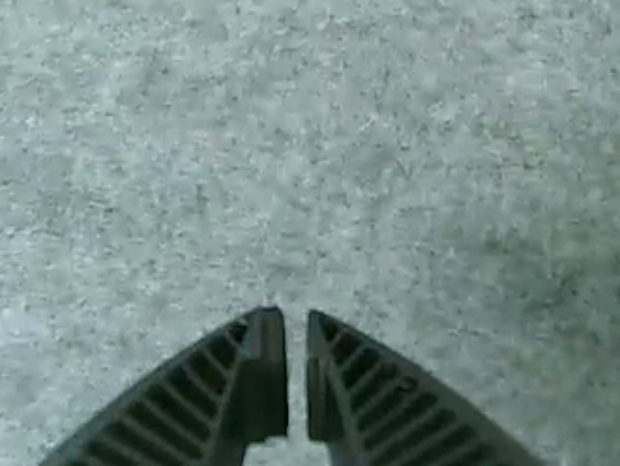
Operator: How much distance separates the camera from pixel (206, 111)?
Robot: 248 millimetres
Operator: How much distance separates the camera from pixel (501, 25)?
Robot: 251 millimetres
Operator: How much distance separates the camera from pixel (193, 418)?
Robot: 110 millimetres
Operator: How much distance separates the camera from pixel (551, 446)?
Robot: 229 millimetres
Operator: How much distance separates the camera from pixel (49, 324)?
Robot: 240 millimetres
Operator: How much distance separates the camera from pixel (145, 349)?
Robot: 238 millimetres
